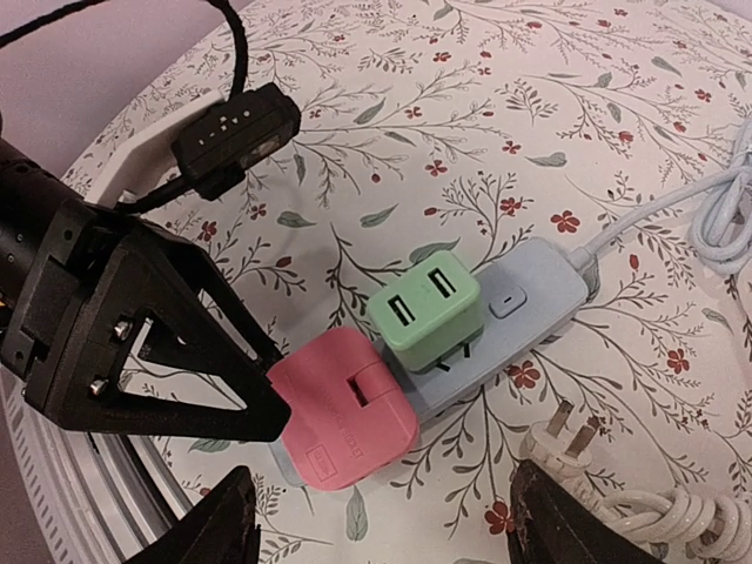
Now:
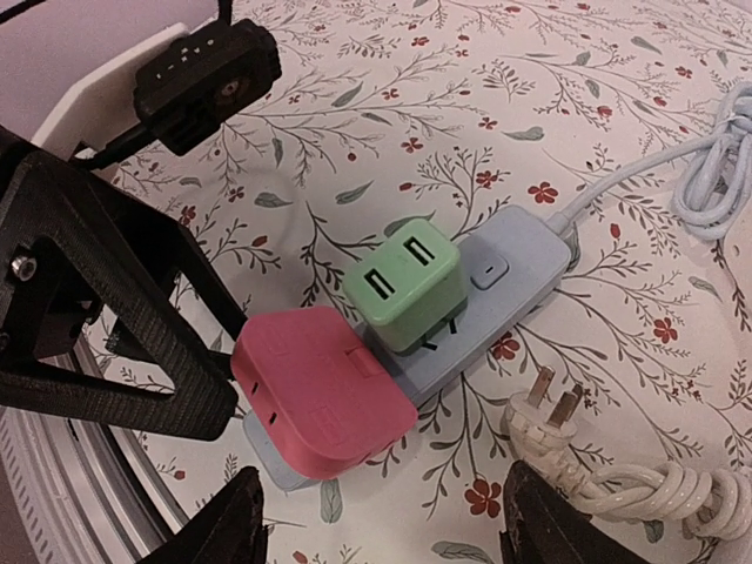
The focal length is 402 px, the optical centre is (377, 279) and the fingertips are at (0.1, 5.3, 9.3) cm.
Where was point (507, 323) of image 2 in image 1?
[522, 350]
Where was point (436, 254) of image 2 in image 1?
[458, 287]
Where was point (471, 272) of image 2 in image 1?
[490, 300]
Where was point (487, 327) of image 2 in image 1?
[501, 353]
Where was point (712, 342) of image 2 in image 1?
[722, 372]
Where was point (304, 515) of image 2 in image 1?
[331, 533]
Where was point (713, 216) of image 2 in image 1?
[730, 252]
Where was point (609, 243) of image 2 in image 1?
[628, 274]
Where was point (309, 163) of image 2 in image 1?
[332, 183]
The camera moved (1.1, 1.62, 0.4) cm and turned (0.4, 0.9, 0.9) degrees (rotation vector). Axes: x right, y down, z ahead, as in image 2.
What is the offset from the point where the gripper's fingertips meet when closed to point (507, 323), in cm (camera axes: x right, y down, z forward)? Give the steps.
Same point in image 1: (522, 350)
Lens distortion: too large to triangulate
Depth by eye ≈ 16.8 cm
Right of the camera ≈ 5.6 cm
Down from the camera ≈ 1.9 cm
From the fingertips = (right, down, depth) - fingertips = (5.6, 1.9, 16.8) - (0.1, 5.3, 9.3) = (5.5, -3.4, 7.5) cm
Between the fingers? no
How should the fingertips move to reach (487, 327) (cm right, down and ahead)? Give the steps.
Same point in image 1: (501, 353)
Lens distortion: too large to triangulate
Depth by eye ≈ 16.7 cm
Right of the camera = (x - centre x) * depth / focal length = (487 - 377) * 16.7 / 402 = 4.6 cm
Down from the camera = (y - centre y) * depth / focal length = (327 - 279) * 16.7 / 402 = 2.0 cm
From the fingertips = (right, down, depth) - fingertips = (4.6, 2.0, 16.7) - (0.1, 5.3, 9.3) = (4.5, -3.3, 7.4) cm
Between the fingers? no
